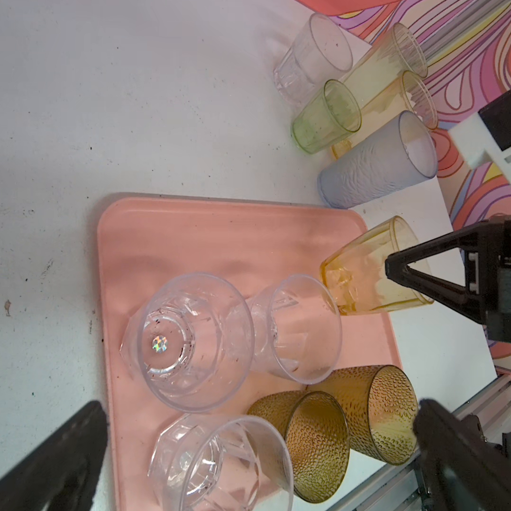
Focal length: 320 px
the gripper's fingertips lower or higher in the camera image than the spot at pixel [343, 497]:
higher
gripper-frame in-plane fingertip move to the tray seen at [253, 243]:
left by 0.01 metres; down by 0.08 metres
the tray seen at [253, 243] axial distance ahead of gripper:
0.26 metres
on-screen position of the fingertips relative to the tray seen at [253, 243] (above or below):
below
